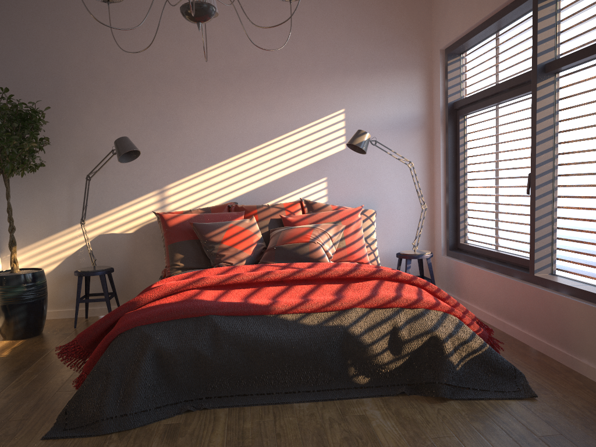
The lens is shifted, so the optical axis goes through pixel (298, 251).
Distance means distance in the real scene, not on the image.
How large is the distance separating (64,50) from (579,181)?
433cm

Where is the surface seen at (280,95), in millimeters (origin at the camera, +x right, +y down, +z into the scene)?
(-168, -1481, 4871)

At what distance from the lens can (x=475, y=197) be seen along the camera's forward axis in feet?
15.1

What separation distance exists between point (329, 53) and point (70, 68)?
93.4 inches

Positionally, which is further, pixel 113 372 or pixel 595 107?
pixel 595 107

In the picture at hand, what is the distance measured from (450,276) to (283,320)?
251 centimetres

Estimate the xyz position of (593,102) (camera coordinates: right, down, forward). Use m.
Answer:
(1.72, -0.87, 3.01)

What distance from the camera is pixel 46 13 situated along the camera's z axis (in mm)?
4581

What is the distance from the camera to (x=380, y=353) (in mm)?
2792

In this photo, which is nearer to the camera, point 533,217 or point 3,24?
point 533,217

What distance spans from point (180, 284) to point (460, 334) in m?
1.60

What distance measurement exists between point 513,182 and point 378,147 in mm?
1172

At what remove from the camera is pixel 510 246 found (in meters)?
4.04

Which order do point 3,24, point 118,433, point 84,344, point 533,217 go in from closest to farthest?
point 118,433, point 84,344, point 533,217, point 3,24

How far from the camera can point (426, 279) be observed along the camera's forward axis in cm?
485

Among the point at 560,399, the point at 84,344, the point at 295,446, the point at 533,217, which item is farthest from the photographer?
the point at 533,217

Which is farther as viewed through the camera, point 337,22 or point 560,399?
point 337,22

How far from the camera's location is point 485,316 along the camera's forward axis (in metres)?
4.13

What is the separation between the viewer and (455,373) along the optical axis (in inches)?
107

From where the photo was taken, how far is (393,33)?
4.91 metres

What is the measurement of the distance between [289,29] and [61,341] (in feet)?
11.1

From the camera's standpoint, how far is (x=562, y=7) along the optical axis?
10.6 feet

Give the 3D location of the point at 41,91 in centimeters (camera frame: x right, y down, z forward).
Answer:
(-232, -145, 465)
